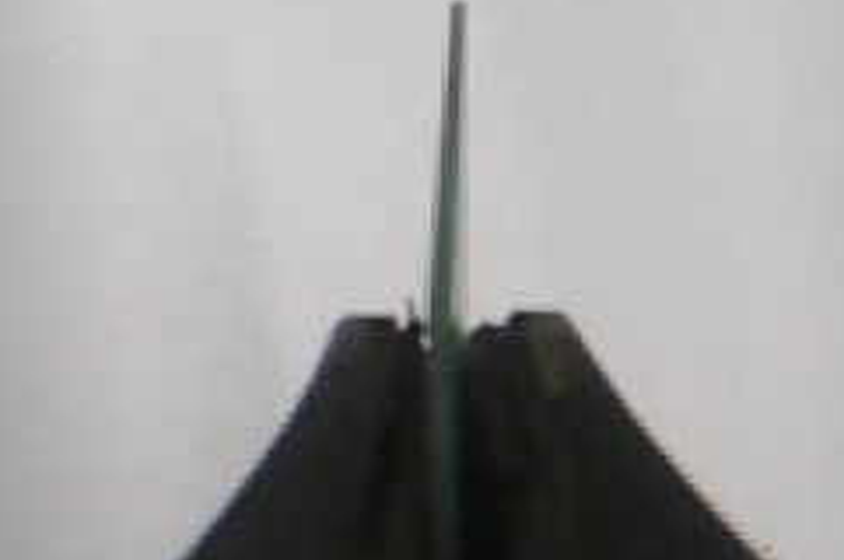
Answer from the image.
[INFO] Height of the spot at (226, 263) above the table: 0.000 meters
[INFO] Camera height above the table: 0.298 meters
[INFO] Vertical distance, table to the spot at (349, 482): 0.204 meters
